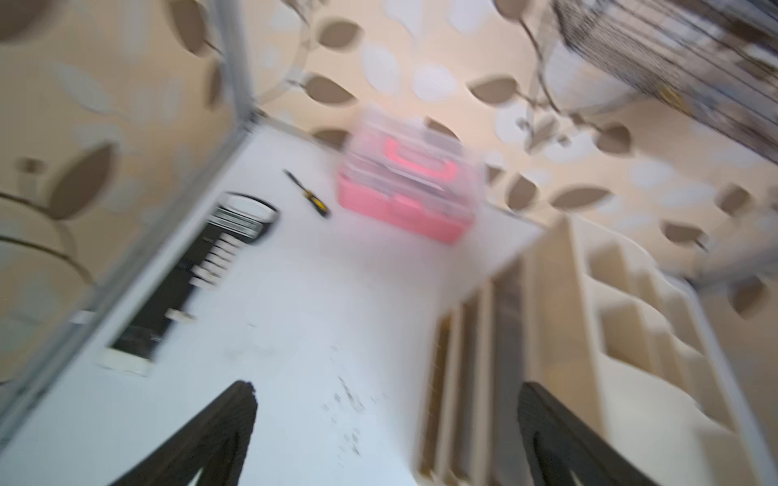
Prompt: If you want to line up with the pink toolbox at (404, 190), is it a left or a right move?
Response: right

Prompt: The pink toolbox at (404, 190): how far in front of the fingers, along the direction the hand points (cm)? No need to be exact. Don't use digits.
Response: forty centimetres

